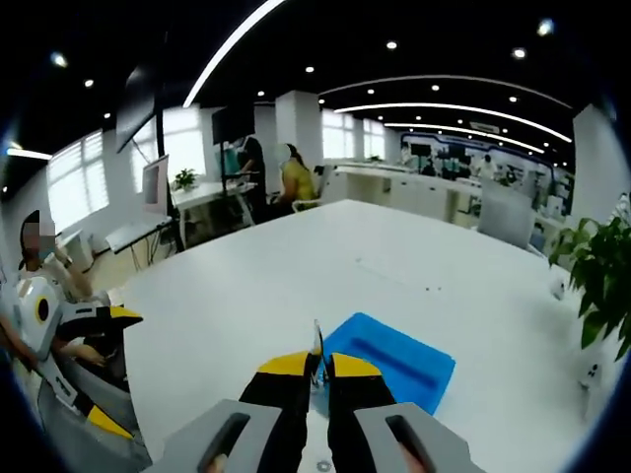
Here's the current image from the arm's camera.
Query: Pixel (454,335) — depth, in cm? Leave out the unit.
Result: 29.3
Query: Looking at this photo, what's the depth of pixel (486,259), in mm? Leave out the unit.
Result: 518
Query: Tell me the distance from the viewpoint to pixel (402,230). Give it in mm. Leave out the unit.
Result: 740
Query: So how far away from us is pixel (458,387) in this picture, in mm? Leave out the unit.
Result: 202
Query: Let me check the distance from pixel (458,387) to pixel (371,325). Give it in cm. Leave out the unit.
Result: 17.6
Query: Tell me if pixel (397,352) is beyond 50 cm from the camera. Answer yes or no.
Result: no
